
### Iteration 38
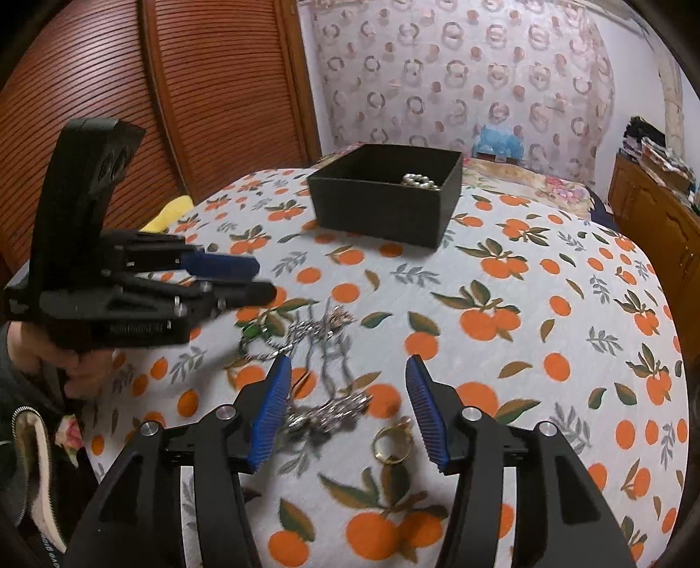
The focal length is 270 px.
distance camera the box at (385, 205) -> about 21.6 cm
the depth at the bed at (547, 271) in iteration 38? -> about 18.7 cm

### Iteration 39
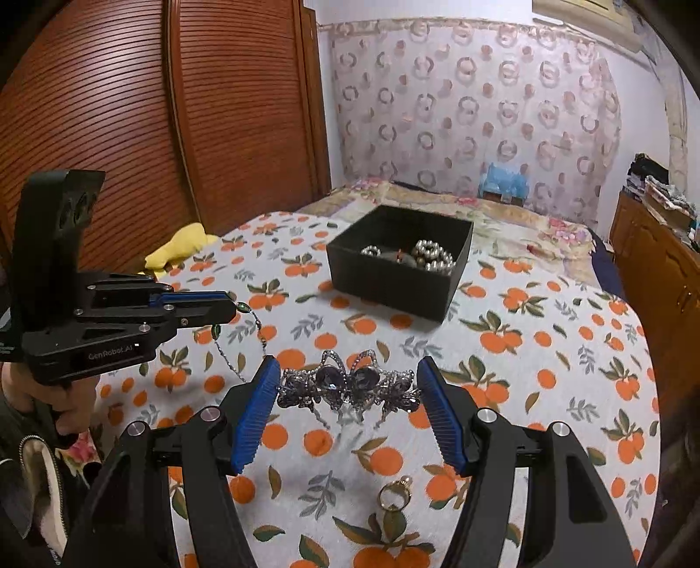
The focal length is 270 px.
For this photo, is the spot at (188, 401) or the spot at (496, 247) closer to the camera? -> the spot at (188, 401)
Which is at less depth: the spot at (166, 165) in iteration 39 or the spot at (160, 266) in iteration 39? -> the spot at (160, 266) in iteration 39
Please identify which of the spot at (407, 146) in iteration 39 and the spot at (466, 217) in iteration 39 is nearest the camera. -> the spot at (466, 217) in iteration 39

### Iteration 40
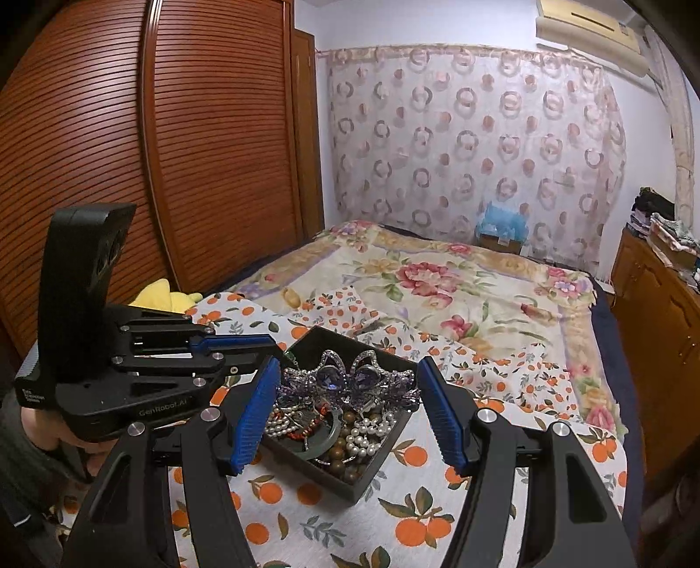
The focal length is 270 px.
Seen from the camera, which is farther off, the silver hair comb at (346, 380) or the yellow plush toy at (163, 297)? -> the yellow plush toy
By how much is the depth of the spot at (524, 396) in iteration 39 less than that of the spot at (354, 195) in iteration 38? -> 5.2 cm

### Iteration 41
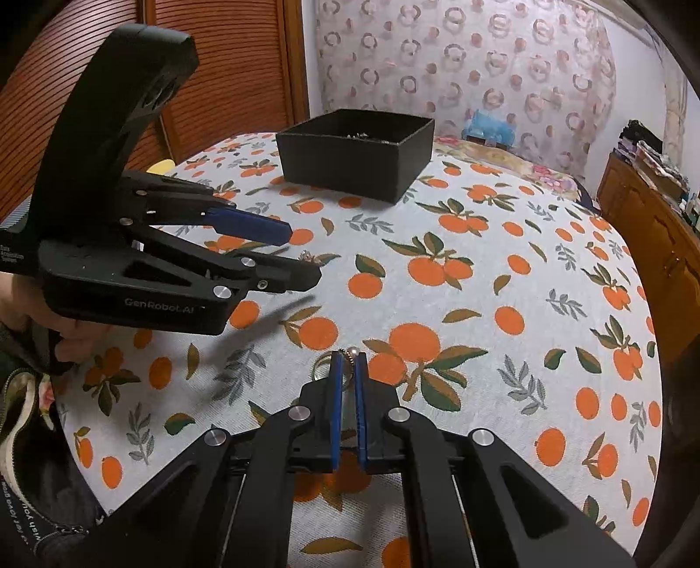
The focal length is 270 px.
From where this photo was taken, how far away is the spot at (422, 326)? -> about 14.6 cm
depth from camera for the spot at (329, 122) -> about 28.5 cm
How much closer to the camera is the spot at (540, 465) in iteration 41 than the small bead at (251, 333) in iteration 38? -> 9.8 cm

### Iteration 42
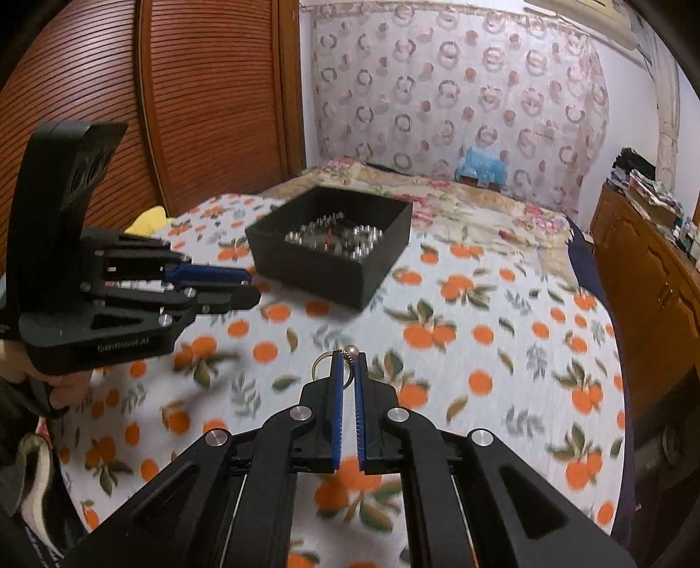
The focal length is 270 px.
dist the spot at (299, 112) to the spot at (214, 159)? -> about 136.3 cm

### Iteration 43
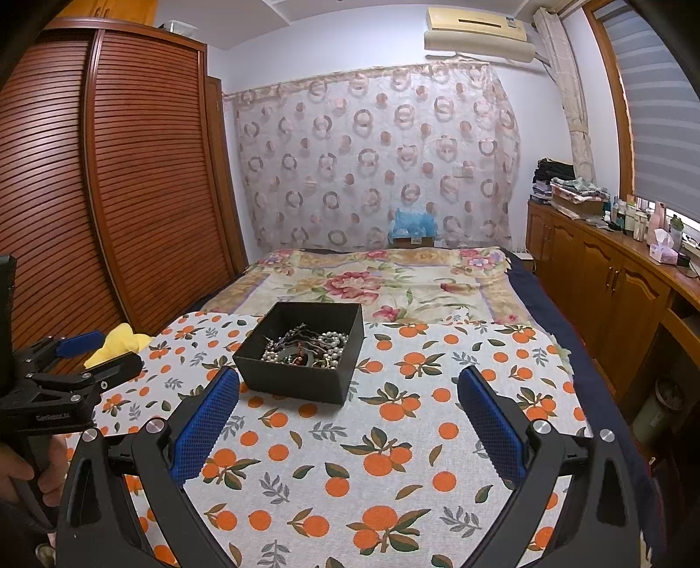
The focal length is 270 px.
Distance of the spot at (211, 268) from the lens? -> about 124.9 cm
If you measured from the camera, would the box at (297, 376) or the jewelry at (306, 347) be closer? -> the box
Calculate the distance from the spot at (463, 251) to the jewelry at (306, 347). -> about 128.1 cm
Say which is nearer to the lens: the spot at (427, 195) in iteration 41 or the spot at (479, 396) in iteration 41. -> the spot at (479, 396) in iteration 41
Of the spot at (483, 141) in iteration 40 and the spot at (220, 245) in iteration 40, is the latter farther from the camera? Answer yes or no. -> no
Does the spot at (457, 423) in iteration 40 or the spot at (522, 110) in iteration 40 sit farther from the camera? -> the spot at (522, 110) in iteration 40
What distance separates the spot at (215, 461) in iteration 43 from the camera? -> about 21.5 cm
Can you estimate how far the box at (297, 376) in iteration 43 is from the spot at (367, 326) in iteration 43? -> about 16.3 cm
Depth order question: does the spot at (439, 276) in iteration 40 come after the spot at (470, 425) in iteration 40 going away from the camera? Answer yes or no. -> yes
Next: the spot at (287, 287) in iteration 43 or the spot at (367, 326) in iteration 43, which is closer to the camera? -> the spot at (367, 326) in iteration 43
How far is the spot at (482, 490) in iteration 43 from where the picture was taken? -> about 16.5 cm
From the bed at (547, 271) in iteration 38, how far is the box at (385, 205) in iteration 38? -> about 15.4 cm
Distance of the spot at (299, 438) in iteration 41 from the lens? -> about 7.2 cm
